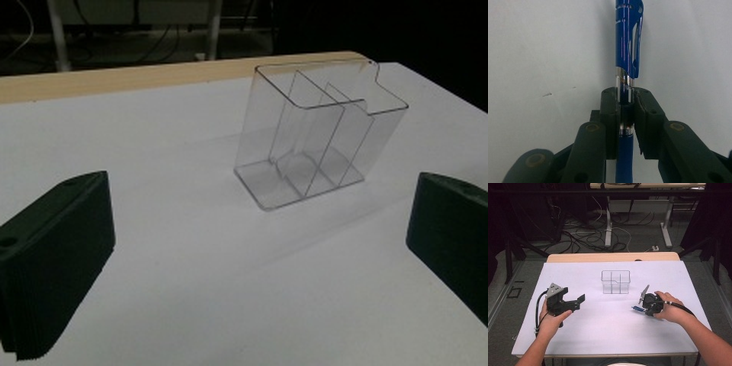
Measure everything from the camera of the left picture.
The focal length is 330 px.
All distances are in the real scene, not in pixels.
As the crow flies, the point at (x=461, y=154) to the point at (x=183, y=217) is 35.6 cm.
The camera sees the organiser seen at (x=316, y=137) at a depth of 24.0 cm.
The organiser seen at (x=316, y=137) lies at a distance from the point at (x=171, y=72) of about 30.6 cm.
